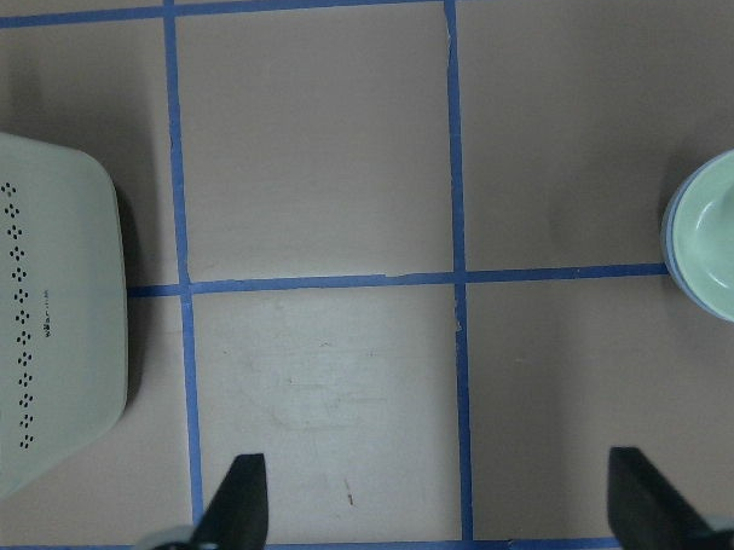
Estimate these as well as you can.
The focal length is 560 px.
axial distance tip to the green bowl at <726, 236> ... 0.311 meters
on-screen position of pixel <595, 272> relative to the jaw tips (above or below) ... above
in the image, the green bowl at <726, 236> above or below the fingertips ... above
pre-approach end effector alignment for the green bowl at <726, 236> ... 0.262 meters to the right, 0.044 meters up
